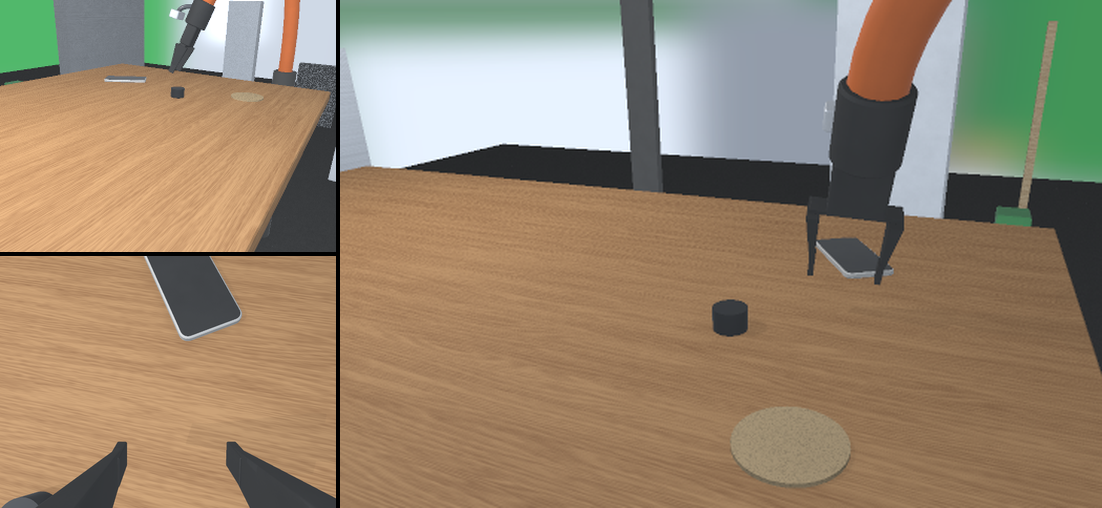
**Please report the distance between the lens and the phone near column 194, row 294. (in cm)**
23.8 cm

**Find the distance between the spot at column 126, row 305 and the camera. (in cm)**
24.9 cm

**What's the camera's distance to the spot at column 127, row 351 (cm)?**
23.2 cm

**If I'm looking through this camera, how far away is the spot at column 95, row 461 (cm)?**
20.3 cm

